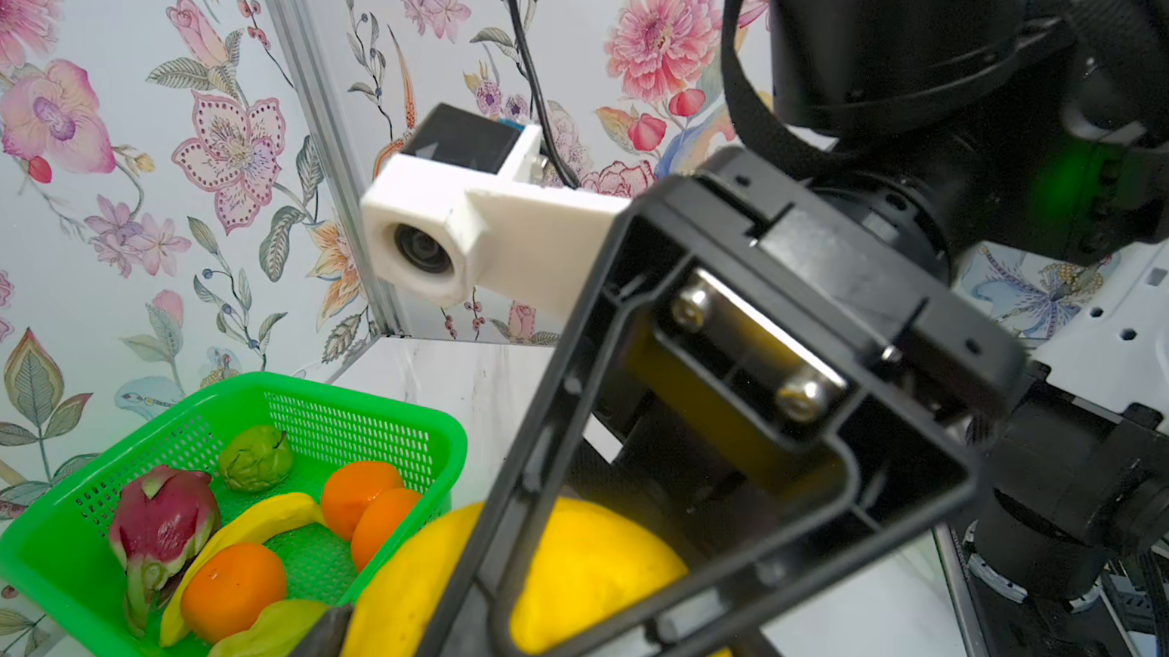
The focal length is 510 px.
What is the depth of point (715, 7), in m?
0.521
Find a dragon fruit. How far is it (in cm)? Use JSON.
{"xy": [165, 522], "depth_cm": 45.6}
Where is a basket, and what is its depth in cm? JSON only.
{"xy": [54, 559], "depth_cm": 45.7}
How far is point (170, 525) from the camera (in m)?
0.457
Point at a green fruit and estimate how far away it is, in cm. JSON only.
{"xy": [256, 462], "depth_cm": 53.5}
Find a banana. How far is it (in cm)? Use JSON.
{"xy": [286, 512], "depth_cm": 49.8}
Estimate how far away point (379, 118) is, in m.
0.724
